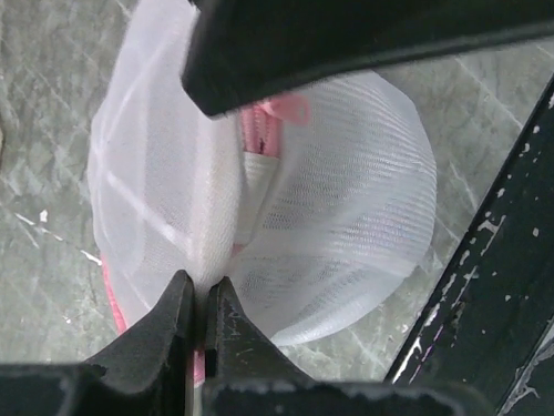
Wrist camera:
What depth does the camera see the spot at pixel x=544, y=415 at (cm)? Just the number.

28.9

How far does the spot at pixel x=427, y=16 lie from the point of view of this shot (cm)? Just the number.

8.6

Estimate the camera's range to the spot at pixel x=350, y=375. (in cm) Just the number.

30.5

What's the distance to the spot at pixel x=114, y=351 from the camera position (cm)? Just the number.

8.3

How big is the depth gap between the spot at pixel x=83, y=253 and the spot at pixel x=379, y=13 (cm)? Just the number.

23.6

